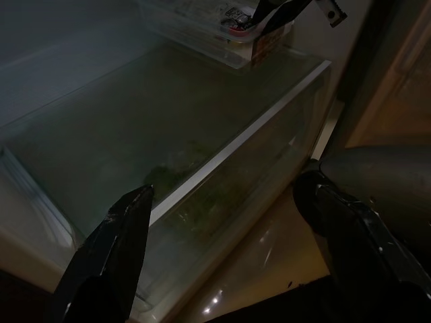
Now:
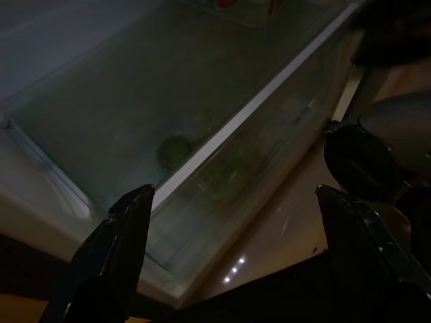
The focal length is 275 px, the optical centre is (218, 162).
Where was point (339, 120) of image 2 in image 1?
[318, 158]
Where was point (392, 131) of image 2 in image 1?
[350, 179]
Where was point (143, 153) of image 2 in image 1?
[128, 184]
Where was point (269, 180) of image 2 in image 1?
[249, 213]
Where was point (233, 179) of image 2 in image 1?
[213, 211]
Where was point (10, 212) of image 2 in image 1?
[5, 243]
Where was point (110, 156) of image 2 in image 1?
[97, 186]
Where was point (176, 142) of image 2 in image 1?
[160, 175]
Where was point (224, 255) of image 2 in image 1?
[202, 286]
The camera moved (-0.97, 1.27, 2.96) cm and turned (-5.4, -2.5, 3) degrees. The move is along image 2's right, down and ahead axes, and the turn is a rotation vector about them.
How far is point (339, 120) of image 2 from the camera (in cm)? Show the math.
Match in image 1: (318, 158)
Lens distortion: small
Corrected for the turn = (318, 158) rotated by (5.4, 2.5, -3) degrees = (332, 126)
Parallax in x = 332 - 339 = -7 px, too small to triangulate
Depth ≈ 65.6 cm
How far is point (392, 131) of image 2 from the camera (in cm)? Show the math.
Match in image 1: (350, 179)
Lens distortion: small
Corrected for the turn = (350, 179) rotated by (5.4, 2.5, -3) degrees = (365, 146)
Parallax in x = 365 - 392 = -27 px
Pixels from centre = 365 - 218 = 147 px
Depth = (focal length × move right - pixels from centre × move ahead) / parallax = (275 × (-0.97) - 147 × 2.96) / (-27) = (-266.75 - 435.12) / (-27) = -701.87 / (-27) = 26.0 cm
